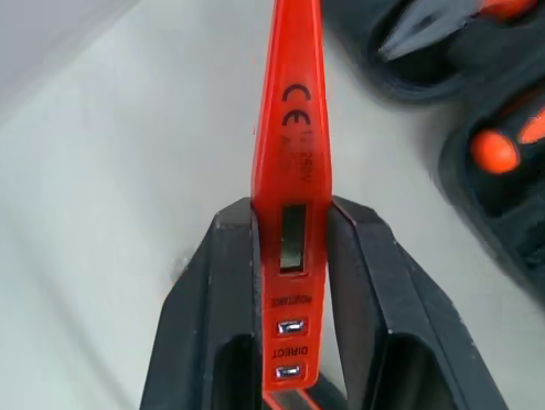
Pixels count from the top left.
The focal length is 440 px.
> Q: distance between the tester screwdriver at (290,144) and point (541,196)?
16cm
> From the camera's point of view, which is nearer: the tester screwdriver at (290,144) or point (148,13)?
the tester screwdriver at (290,144)
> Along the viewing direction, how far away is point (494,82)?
19cm
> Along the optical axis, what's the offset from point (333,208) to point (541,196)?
10cm
